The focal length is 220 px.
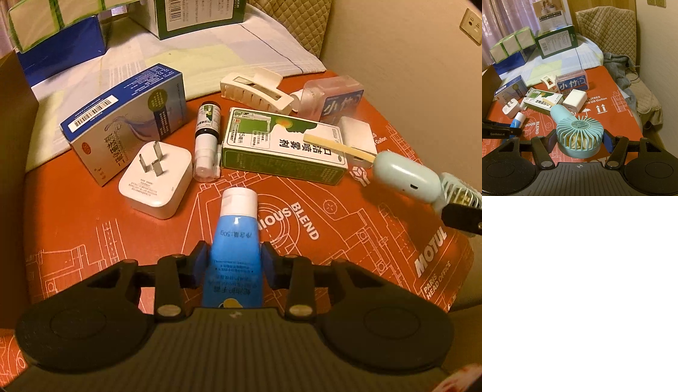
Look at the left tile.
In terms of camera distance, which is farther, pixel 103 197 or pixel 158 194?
pixel 103 197

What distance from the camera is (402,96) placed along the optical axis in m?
0.575

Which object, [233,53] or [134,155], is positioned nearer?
[134,155]

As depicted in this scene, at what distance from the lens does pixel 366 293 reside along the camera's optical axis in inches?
2.40

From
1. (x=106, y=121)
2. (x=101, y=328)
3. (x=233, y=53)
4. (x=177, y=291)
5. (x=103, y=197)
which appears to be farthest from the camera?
(x=233, y=53)

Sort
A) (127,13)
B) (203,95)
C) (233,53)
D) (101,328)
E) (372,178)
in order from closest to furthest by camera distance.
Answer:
1. (101,328)
2. (372,178)
3. (203,95)
4. (233,53)
5. (127,13)

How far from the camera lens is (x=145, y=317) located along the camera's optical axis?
0.054 meters

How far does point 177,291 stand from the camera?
0.232ft

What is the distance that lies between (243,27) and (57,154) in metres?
0.426

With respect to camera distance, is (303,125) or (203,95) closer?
(303,125)

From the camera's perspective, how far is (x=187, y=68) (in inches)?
11.38

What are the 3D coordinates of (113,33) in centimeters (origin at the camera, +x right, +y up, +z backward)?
(-28.6, 36.9, -36.6)

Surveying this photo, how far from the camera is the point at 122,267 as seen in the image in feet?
0.278

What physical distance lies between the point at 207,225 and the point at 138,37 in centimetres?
41.8

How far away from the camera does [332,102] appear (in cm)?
21.1

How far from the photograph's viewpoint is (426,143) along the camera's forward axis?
0.564 metres

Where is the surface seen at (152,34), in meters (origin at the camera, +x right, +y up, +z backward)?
(-0.171, 0.318, -0.352)

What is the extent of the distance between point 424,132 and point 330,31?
53.9cm

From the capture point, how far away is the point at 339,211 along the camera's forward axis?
0.647ft

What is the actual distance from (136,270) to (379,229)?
21.4 centimetres

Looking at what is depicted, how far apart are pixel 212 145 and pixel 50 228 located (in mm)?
184

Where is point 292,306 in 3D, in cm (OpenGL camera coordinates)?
(1.8, -3.6, -6.2)

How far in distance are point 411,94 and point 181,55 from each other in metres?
0.735
